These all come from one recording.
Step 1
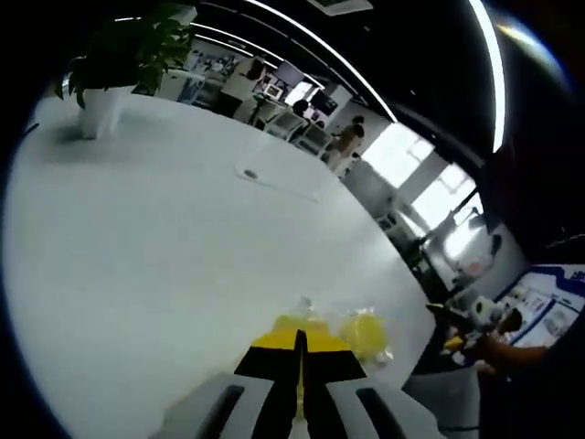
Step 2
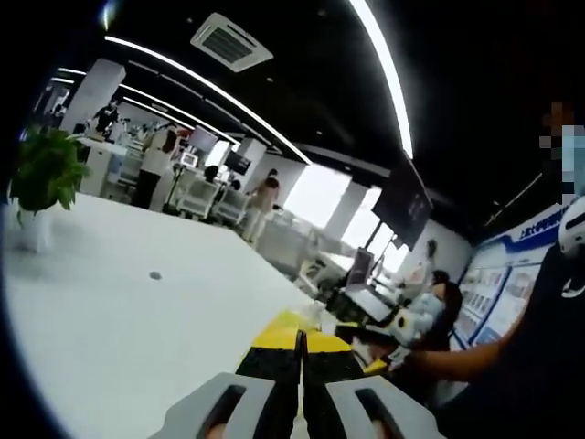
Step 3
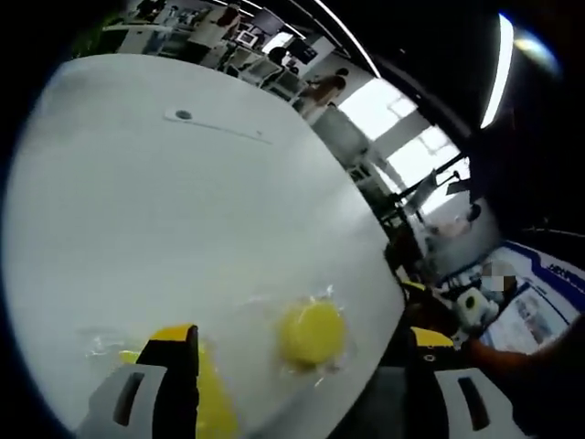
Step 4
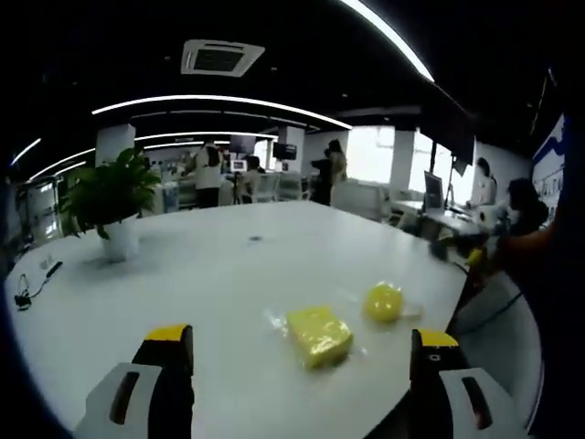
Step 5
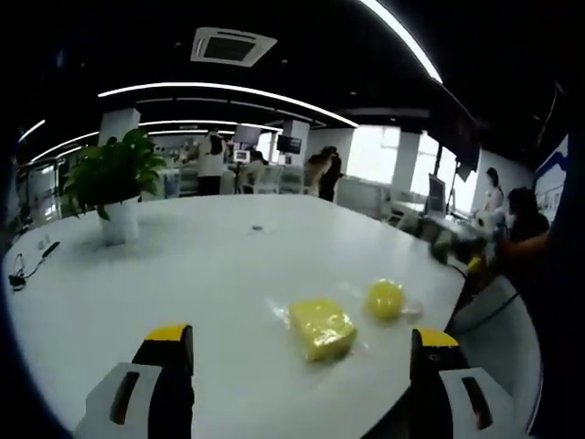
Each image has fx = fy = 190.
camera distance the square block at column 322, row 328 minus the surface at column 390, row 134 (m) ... -3.9
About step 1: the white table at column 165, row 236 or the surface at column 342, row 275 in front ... white table at column 165, row 236
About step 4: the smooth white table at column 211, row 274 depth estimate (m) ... 0.4
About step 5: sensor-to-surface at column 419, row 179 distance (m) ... 3.8
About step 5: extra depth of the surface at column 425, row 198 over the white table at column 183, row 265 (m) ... 3.3
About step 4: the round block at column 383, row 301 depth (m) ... 0.3
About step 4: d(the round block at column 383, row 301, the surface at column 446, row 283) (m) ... 0.3
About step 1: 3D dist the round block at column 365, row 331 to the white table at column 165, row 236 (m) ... 0.3
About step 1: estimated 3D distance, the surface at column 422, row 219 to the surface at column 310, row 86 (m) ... 5.4
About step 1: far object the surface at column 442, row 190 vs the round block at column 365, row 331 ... surface at column 442, row 190
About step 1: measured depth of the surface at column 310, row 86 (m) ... 5.0
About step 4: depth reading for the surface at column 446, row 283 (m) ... 0.4
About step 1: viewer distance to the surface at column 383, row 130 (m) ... 4.5
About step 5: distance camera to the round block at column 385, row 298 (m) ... 0.3
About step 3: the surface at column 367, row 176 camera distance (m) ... 2.0
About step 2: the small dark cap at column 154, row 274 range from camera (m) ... 0.4
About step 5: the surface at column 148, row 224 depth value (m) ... 0.5
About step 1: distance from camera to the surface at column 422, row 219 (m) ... 3.8
